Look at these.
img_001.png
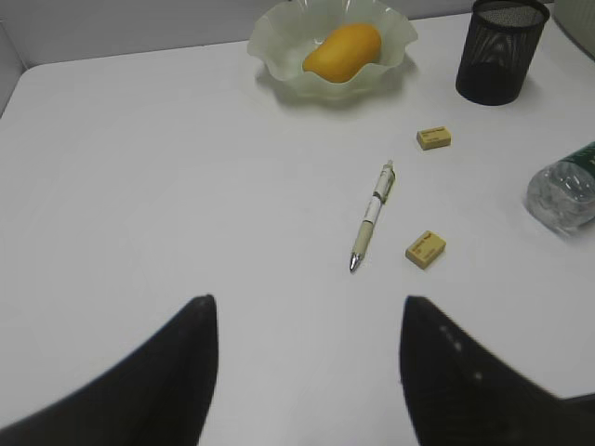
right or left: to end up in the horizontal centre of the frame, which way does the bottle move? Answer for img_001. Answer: left
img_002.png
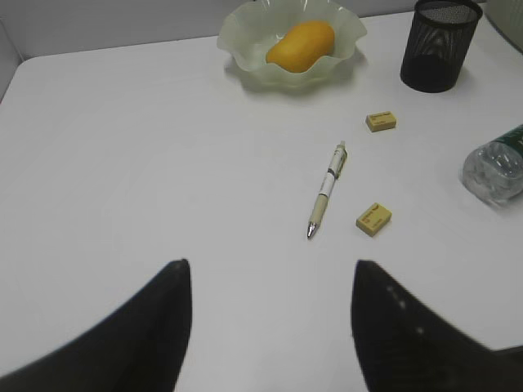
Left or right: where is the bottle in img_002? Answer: right
